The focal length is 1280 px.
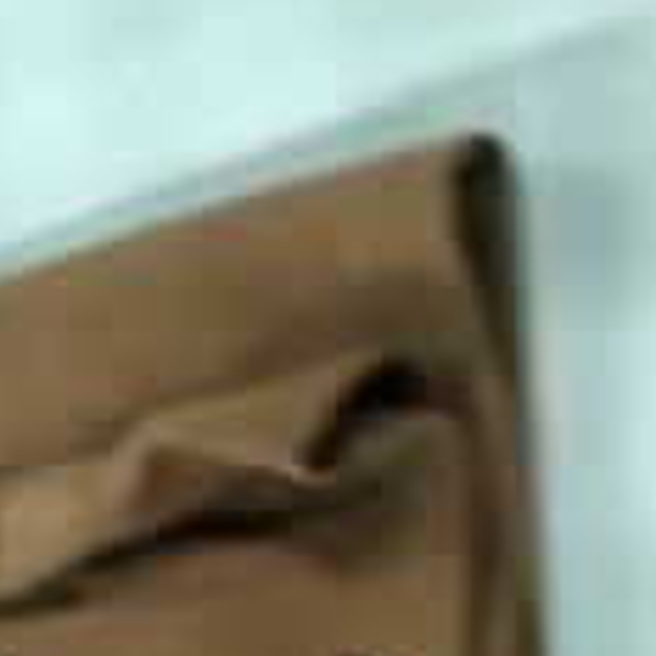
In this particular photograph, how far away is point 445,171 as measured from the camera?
0.819 ft

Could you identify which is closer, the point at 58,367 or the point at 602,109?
the point at 602,109

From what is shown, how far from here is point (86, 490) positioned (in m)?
0.315

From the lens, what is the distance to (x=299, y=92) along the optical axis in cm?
27.3

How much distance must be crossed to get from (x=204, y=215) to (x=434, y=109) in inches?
2.47

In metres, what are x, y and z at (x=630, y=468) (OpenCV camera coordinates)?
(0.053, 0.025, 0.236)

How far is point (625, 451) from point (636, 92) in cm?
6.2

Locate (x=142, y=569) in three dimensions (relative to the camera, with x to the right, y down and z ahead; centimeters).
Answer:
(-4.6, 6.1, 31.8)

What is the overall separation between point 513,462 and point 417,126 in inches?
2.64

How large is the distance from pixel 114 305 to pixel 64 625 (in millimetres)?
91

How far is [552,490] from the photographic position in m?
0.246

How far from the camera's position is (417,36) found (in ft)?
0.827

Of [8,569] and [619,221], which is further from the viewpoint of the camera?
[8,569]

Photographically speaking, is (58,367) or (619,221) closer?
(619,221)

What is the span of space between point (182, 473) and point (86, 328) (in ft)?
0.160

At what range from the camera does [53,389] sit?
33.0 cm

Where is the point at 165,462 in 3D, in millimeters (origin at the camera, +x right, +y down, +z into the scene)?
(-38, 31, 298)

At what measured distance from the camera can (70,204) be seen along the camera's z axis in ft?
1.076

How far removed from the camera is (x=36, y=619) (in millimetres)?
344

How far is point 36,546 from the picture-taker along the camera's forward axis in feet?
1.082

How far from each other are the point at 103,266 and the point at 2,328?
0.149 ft
